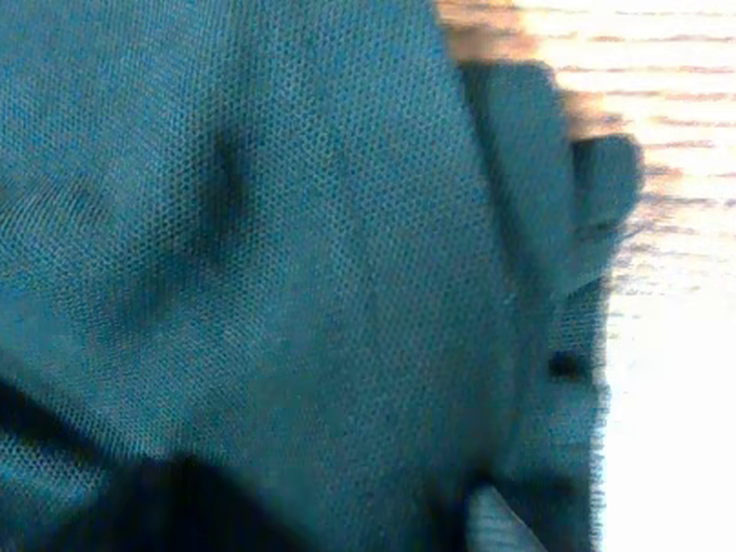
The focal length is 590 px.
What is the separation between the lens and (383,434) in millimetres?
83

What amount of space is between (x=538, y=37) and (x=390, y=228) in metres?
0.044

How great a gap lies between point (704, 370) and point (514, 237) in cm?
3.9

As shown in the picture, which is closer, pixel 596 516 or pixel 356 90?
pixel 356 90

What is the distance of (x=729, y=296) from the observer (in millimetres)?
98

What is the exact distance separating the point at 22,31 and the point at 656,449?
0.402 feet

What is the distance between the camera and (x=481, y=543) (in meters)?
0.078

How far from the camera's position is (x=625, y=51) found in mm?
97

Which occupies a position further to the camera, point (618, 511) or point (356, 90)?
point (618, 511)

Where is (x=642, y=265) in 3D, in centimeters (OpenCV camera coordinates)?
(4.3, -0.2, 9.9)

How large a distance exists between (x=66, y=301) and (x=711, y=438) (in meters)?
0.103

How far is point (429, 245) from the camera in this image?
8.2 cm

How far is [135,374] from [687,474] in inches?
3.50

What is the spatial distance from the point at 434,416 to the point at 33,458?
0.206 feet

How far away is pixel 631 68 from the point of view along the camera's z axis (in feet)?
0.318

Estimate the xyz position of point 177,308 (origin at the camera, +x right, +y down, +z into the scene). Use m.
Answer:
(-0.028, 0.005, 0.085)

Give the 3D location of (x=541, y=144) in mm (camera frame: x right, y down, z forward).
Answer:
(25, -19, 90)

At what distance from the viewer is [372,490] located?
0.275 ft

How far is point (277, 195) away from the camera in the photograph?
8.2 centimetres

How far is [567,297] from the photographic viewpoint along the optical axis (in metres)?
0.094
